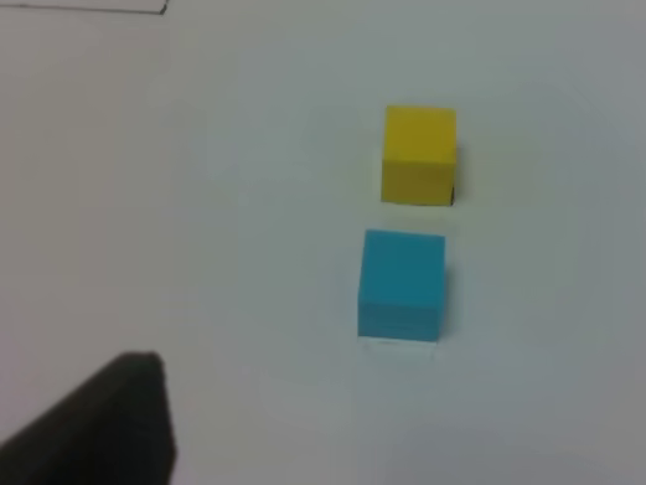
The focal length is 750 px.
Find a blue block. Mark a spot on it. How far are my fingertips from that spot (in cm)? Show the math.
Where the fingertips would meet: pixel (415, 376), depth ≈ 12.0 cm
Blue block: pixel (403, 284), depth ≈ 36.8 cm
Ahead = object depth - fingertip depth = 36.8 - 12.0 = 24.8 cm
Right of the fingertips ≈ 0.0 cm
Down from the fingertips ≈ 1.7 cm
Straight-line distance = √(ahead² + right² + down²) = √(24.8² + 0.0² + 1.7²) = 24.9 cm
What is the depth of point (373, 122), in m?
0.481
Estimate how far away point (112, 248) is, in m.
0.410
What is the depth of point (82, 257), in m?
0.405
